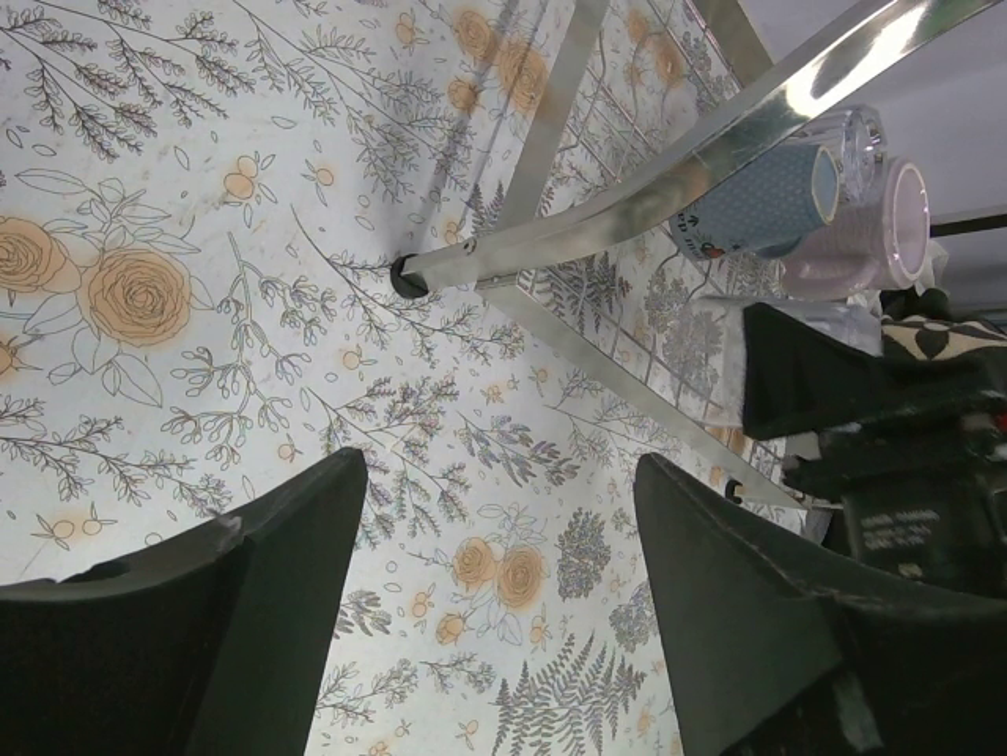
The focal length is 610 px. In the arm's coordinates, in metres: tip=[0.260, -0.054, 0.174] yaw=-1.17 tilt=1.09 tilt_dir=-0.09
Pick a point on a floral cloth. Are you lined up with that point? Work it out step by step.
Floral cloth: at (222, 166)
Where the gripper would land if lowered straight down: (247, 433)
Offset right in the image ~ -0.014 m
Offset up in the image ~ 0.117 m
Image right, in the arm's axes = (cos(yaw), sin(yaw)) = (cos(-1.17), sin(-1.17)) = (0.390, -0.921)
Image up, in the arm's axes = (-sin(yaw), cos(yaw)) = (0.921, 0.390)
Move = offset right * image right + offset up * image up = -0.014 * (0.390, -0.921) + 0.117 * (0.921, 0.390) = (0.102, 0.059) m
Target = tip + move = (0.260, -0.054) + (0.102, 0.059) = (0.362, 0.005) m
Distance to move = sqrt(0.102**2 + 0.059**2) = 0.118 m
Lined up (within 0.02 m)? 0.118 >= 0.02, so no
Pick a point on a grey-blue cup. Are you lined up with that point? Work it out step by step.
Grey-blue cup: at (781, 197)
Where the gripper would land if lowered straight down: (247, 433)
Offset right in the image ~ 0.257 m
Offset up in the image ~ 0.134 m
Image right, in the arm's axes = (cos(yaw), sin(yaw)) = (cos(-1.17), sin(-1.17)) = (0.390, -0.921)
Image up, in the arm's axes = (-sin(yaw), cos(yaw)) = (0.921, 0.390)
Move = offset right * image right + offset up * image up = 0.257 * (0.390, -0.921) + 0.134 * (0.921, 0.390) = (0.224, -0.184) m
Target = tip + move = (0.260, -0.054) + (0.224, -0.184) = (0.484, -0.238) m
Distance to move = sqrt(0.224**2 + (-0.184)**2) = 0.290 m
Lined up (within 0.02 m)? 0.290 >= 0.02, so no
